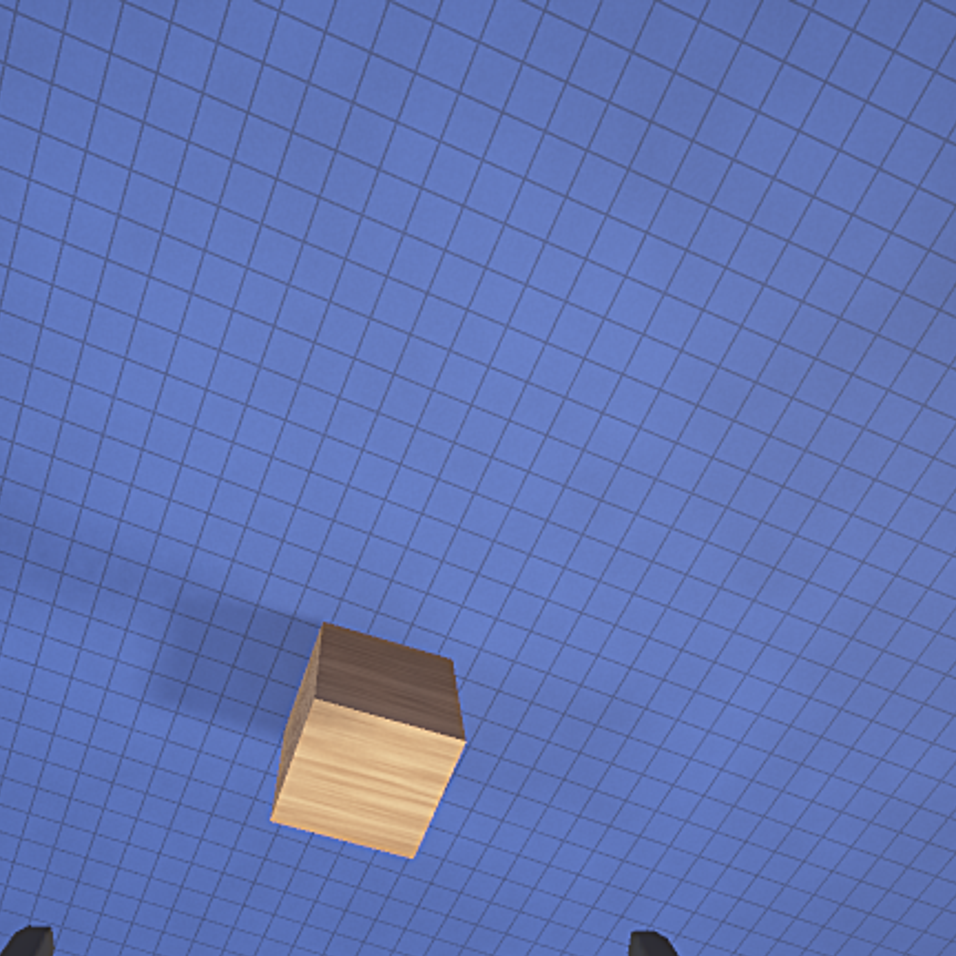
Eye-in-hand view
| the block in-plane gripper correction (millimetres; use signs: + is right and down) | [4, -6] |
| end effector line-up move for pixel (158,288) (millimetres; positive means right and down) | [-36, -90] |
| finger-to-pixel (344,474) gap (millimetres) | 90 |
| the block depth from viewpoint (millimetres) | 170 |
